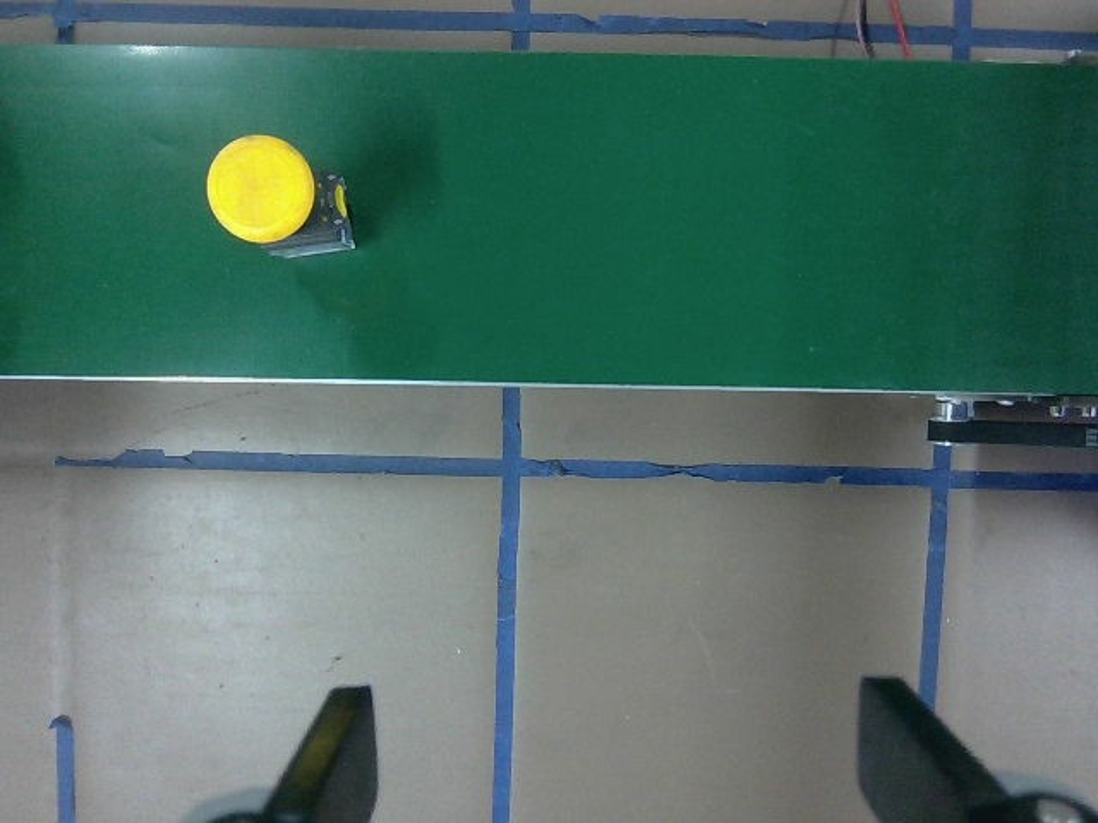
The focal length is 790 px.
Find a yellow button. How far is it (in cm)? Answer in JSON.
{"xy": [261, 187], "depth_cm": 30.6}
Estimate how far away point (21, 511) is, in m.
0.44
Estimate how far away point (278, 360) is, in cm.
35.8
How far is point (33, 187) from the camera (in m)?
0.36
